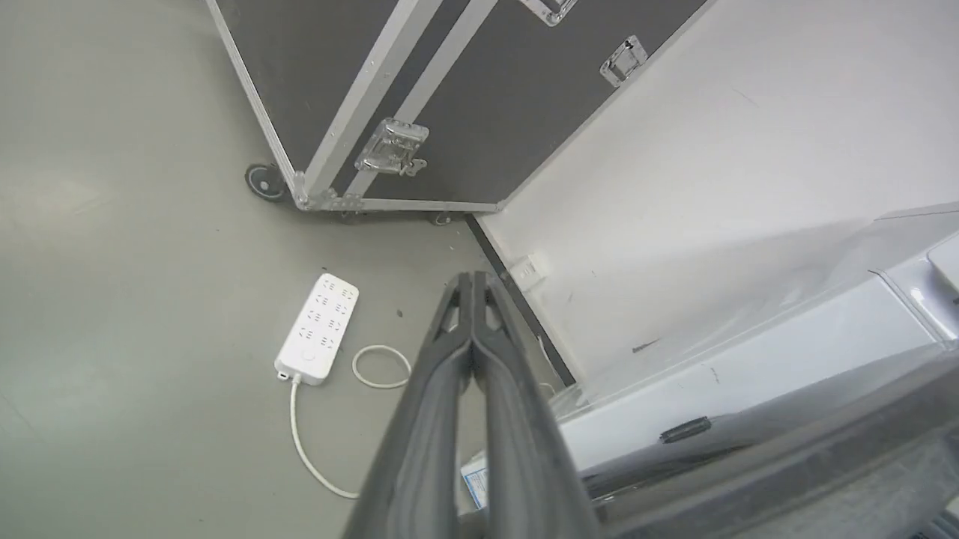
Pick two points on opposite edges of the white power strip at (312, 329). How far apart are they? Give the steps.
Actual size ≈ 10.1 cm
Opposite edges: (295, 321), (340, 343)
Size in pixels = √((340 − 295)² + (343 − 321)²) = 50 px
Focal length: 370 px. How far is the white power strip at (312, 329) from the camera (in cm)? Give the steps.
Depth = focal length × actual size ÷ size in pixels = 370 × 10.1 ÷ 50 = 74.7 cm
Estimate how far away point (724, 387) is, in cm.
48.6
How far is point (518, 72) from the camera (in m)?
0.883
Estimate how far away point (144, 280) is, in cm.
64.5
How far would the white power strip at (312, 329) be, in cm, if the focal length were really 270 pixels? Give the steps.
Depth = focal length × actual size ÷ size in pixels = 270 × 10.1 ÷ 50 = 54.5 cm
